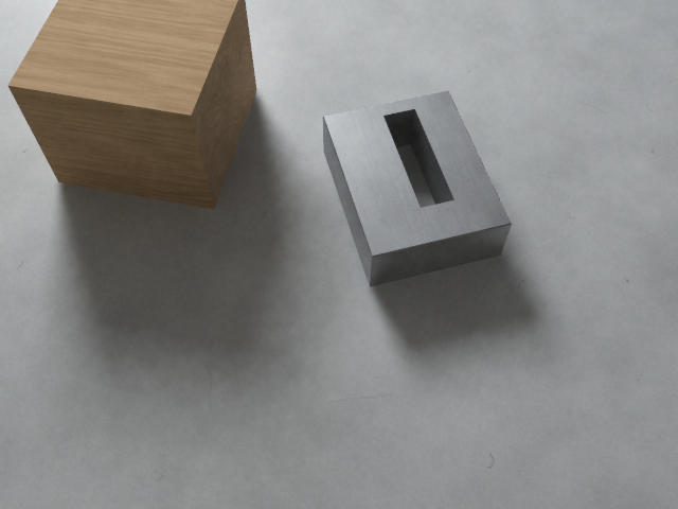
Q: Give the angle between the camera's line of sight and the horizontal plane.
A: Around 59 degrees.
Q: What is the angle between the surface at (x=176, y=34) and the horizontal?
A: Around 0 degrees.
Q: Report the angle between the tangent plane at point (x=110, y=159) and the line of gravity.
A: Around 0 degrees.
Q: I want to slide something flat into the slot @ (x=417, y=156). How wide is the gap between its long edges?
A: Around 1.6 cm.
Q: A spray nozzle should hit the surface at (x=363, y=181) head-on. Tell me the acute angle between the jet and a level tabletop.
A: Around 90 degrees.
